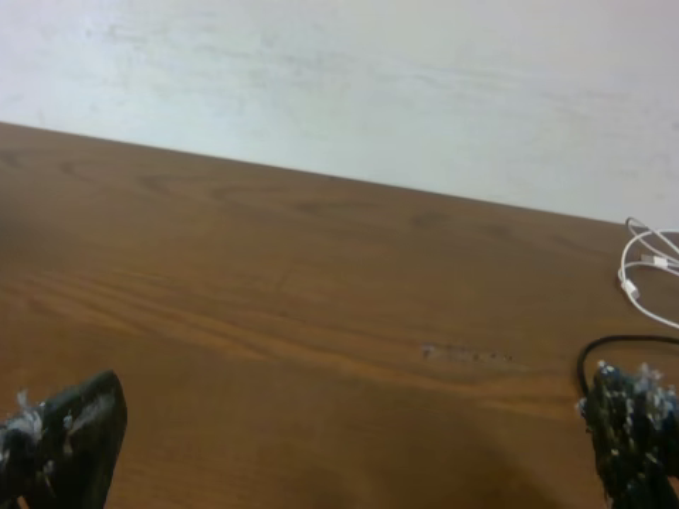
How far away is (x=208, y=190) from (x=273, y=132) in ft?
0.410

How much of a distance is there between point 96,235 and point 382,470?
35.1cm

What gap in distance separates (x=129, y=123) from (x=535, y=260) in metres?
0.561

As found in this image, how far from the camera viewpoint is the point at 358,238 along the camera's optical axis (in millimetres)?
491

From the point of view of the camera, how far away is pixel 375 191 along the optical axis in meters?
0.595

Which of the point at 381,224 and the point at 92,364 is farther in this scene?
the point at 381,224

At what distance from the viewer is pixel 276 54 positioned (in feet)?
1.844

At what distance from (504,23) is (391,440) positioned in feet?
1.495

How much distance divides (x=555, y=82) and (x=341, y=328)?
38.8cm

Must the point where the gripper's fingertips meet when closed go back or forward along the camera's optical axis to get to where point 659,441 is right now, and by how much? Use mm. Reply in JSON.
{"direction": "back", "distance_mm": 22}

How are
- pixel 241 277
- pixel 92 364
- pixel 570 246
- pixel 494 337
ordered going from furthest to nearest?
pixel 570 246 → pixel 241 277 → pixel 494 337 → pixel 92 364

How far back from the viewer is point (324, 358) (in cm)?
33.9

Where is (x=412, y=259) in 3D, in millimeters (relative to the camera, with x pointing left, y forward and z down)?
(-74, 465, 5)

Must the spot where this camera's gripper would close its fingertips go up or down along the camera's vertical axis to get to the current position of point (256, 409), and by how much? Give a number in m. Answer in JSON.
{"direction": "down", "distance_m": 0.065}

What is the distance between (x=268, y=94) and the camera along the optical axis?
58.8 centimetres

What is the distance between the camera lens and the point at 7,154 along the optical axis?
0.590 m

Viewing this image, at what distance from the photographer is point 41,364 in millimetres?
311

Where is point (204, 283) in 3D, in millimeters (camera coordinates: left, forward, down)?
(118, 402, 25)

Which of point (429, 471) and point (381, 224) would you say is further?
point (381, 224)

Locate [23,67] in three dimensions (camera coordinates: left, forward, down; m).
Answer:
(0.434, 0.629, -0.257)

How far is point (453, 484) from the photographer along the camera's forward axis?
0.264 m

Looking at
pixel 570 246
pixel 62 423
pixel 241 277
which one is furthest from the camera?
pixel 570 246

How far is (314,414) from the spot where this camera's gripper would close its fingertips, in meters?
0.213

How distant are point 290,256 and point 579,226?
14.44 inches

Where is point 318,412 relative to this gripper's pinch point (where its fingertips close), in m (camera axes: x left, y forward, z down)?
(0.014, 0.203, 0.068)

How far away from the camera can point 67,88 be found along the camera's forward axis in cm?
63.5

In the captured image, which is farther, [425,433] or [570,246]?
[570,246]
